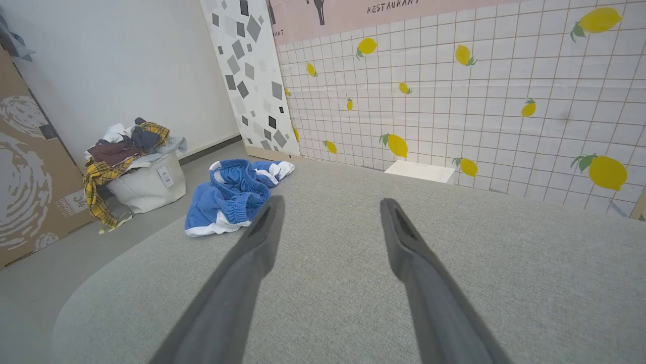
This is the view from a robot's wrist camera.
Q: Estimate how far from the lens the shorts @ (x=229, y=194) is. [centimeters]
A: Around 39.4 centimeters.
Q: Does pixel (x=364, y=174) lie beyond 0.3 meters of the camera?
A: Yes.
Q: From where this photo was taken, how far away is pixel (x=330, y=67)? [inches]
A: Around 39.3 inches.
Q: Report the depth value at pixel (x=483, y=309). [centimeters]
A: Around 20.4 centimeters.
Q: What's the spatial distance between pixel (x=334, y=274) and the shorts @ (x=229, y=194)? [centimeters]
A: Around 21.8 centimeters.
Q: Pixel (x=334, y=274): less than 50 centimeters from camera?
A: Yes.
